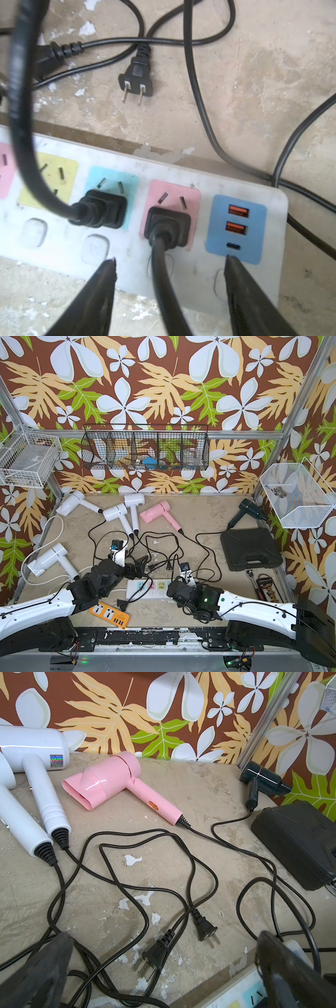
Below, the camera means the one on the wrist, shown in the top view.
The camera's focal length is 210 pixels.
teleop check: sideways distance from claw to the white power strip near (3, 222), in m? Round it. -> Looks like 0.11m left.
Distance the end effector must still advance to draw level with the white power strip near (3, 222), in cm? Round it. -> It's 4cm.
